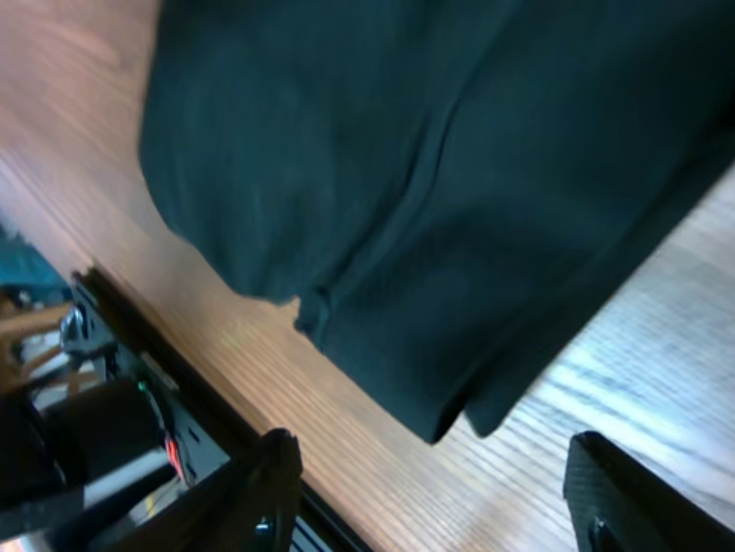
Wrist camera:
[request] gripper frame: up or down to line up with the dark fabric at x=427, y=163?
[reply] up
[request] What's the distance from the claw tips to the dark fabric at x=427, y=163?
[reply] about 13.3cm
